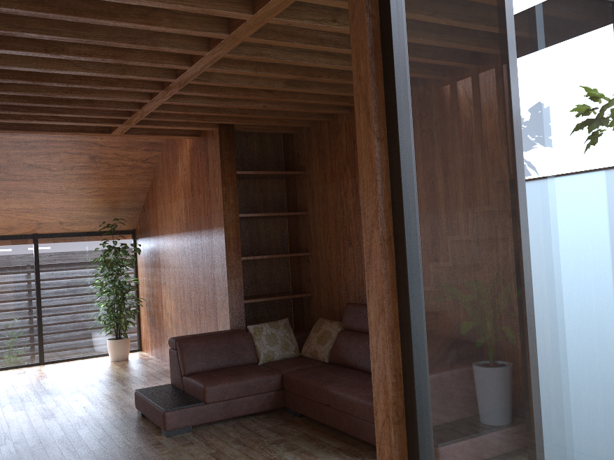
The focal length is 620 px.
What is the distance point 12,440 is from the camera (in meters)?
4.30

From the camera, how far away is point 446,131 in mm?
1872

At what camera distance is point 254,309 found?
19.4ft

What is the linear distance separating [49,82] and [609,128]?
323 centimetres

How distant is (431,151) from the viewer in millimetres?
1932

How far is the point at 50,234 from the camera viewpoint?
293 inches

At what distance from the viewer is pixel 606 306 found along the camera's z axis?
1437 millimetres

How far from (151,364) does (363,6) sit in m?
5.71

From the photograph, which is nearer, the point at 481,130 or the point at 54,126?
the point at 481,130

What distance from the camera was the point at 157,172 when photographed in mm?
6985

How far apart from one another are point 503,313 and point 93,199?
246 inches

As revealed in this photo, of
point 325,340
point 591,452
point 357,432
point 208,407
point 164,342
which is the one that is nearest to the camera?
point 591,452

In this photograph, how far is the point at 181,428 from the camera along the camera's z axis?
422cm

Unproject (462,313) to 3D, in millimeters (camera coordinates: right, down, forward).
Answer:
(462, 247, 1846)

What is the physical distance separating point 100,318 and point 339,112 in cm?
384

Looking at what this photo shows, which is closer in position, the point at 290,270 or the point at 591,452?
the point at 591,452

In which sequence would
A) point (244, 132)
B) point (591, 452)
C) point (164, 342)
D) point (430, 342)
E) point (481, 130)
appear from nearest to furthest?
point (591, 452), point (481, 130), point (430, 342), point (244, 132), point (164, 342)

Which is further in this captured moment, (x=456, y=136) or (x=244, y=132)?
(x=244, y=132)

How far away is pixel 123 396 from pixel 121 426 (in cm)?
96

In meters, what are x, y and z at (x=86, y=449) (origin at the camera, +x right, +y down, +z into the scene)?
(-1.42, 1.42, 4.00)

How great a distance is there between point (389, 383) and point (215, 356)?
2991mm

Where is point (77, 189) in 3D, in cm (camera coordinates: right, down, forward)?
(-257, -45, 691)

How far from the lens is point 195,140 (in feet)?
19.3
